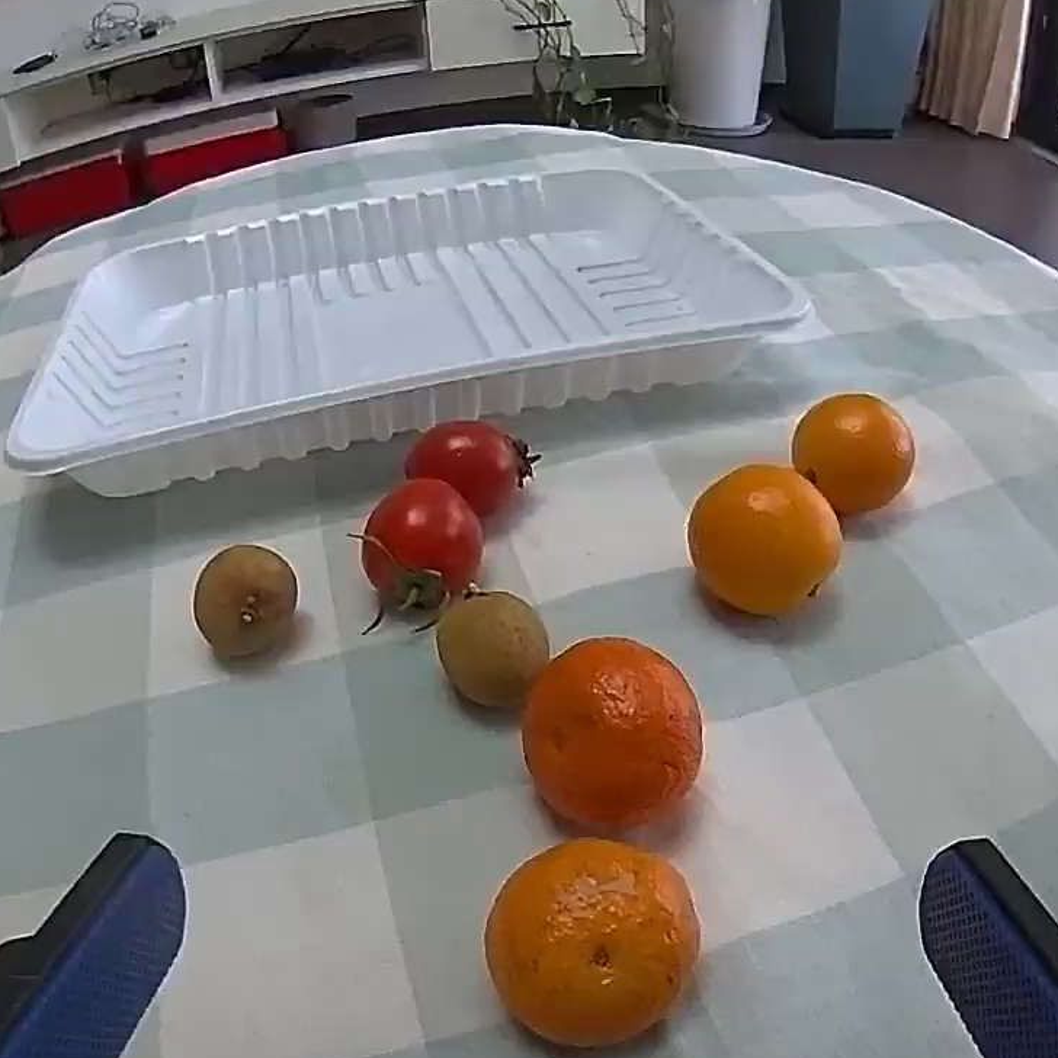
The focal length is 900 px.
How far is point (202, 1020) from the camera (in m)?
0.157
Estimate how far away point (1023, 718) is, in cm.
20.2
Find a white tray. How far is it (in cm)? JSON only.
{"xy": [372, 318], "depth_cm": 36.0}
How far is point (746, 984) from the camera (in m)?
0.161
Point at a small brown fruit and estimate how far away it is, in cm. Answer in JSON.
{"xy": [243, 600], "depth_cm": 21.6}
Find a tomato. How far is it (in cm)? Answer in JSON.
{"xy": [477, 457], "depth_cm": 25.0}
